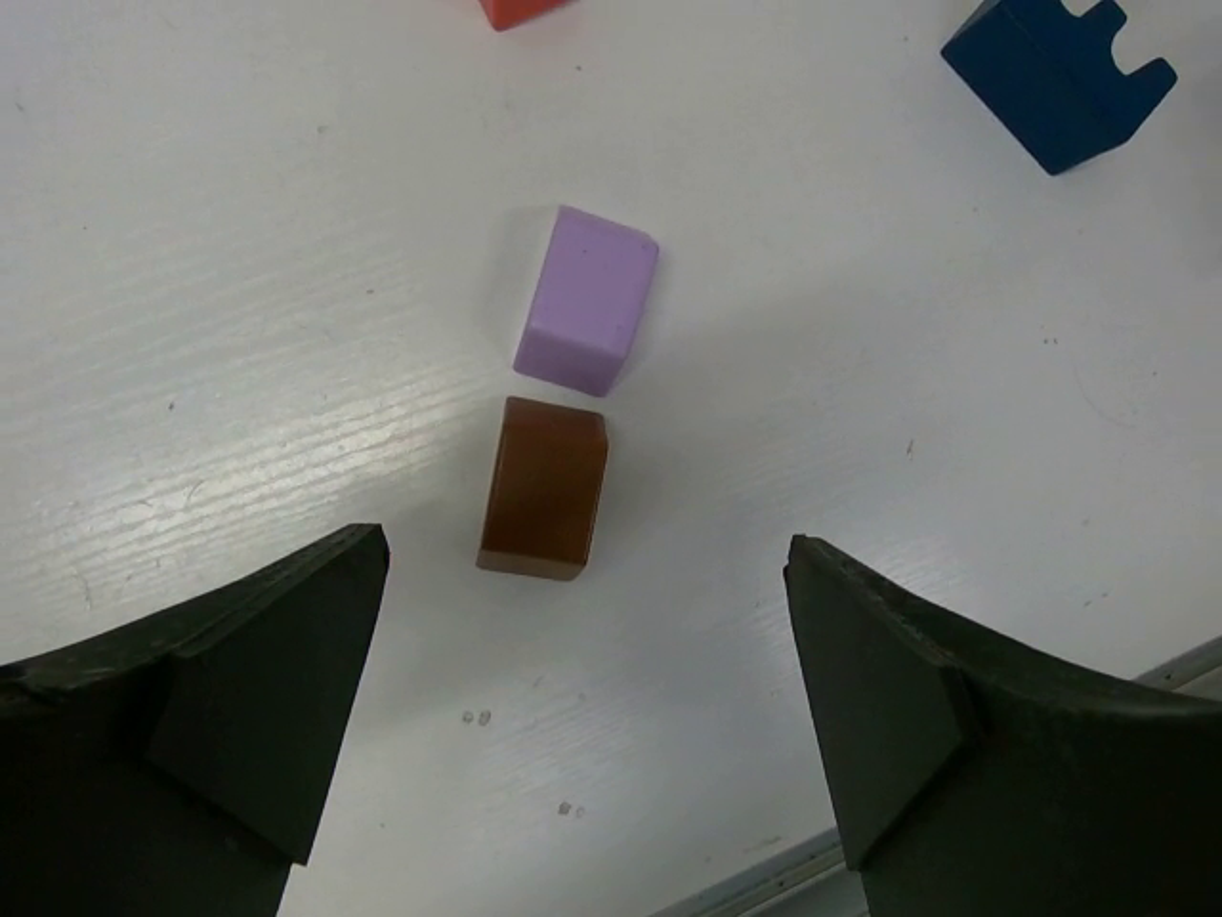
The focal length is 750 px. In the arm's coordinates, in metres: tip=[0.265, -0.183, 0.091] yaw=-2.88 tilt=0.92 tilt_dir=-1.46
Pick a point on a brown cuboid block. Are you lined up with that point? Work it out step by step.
Brown cuboid block: pixel (548, 469)
Spot straight below the gripper: (551, 530)
Gap right in the image ≈ -0.001 m
Gap up in the image ≈ 0.017 m
Image right, in the arm's axes = (cos(yaw), sin(yaw)) = (cos(-2.88), sin(-2.88)) = (-0.966, -0.259)
Image up, in the arm's axes = (-sin(yaw), cos(yaw)) = (0.259, -0.966)
Move = gap right · image right + gap up · image up = -0.001 · (-0.966, -0.259) + 0.017 · (0.259, -0.966) = (0.005, -0.016) m
Target = tip + move = (0.265, -0.183) + (0.005, -0.016) = (0.270, -0.199) m
Length of the move = √(0.005² + (-0.016)²) = 0.017 m
Lined up (within 0.02 m)? 0.017 < 0.02, so yes
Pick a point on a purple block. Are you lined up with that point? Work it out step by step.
Purple block: pixel (592, 295)
Spot straight below the gripper: (551, 530)
Gap right in the image ≈ 0.011 m
Gap up in the image ≈ 0.064 m
Image right, in the arm's axes = (cos(yaw), sin(yaw)) = (cos(-2.88), sin(-2.88)) = (-0.966, -0.259)
Image up, in the arm's axes = (-sin(yaw), cos(yaw)) = (0.259, -0.966)
Move = gap right · image right + gap up · image up = 0.011 · (-0.966, -0.259) + 0.064 · (0.259, -0.966) = (0.006, -0.065) m
Target = tip + move = (0.265, -0.183) + (0.006, -0.065) = (0.271, -0.248) m
Length of the move = √(0.006² + (-0.065)²) = 0.065 m
Lined up (within 0.02 m)? 0.065 ≥ 0.02, so no
